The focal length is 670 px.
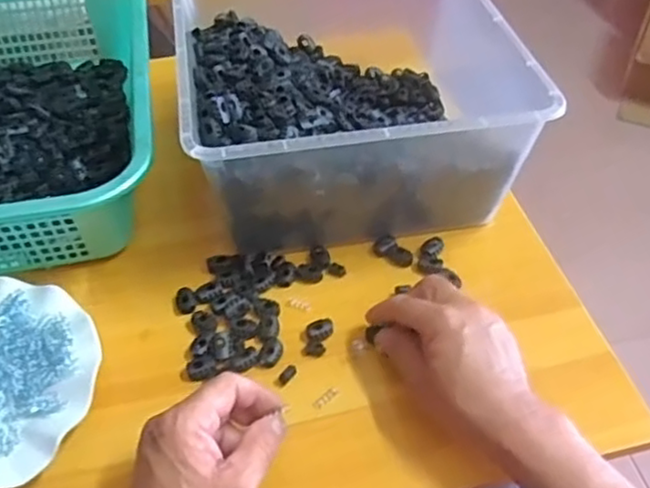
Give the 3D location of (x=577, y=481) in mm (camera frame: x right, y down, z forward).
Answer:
(149, 140, 396)

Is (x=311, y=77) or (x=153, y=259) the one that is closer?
(x=153, y=259)

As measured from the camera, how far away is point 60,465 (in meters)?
0.475

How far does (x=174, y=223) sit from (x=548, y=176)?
1285mm

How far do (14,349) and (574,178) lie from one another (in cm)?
142.7

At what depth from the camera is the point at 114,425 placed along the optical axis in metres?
0.494

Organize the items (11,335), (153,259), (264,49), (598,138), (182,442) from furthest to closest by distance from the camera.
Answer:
(598,138), (264,49), (153,259), (11,335), (182,442)

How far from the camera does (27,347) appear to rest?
0.514 metres

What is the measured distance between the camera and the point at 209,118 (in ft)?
1.729

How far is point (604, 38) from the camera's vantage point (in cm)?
184.1

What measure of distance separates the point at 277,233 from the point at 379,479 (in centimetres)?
22.6

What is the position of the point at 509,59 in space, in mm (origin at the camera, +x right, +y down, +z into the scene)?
(166, -166, 593)

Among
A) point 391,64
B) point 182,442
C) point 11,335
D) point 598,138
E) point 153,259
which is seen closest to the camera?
point 182,442

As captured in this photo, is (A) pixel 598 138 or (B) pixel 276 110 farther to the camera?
(A) pixel 598 138

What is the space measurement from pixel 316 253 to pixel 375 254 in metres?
0.052

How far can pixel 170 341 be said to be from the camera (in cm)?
54.1

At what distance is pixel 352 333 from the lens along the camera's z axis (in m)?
0.543

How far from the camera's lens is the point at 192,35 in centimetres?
64.1

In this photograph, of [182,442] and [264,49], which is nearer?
[182,442]

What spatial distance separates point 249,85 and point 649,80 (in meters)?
1.275

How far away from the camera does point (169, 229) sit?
0.607m

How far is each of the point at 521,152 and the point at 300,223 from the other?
20.0 cm

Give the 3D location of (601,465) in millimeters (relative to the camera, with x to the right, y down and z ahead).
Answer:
(169, 135, 409)
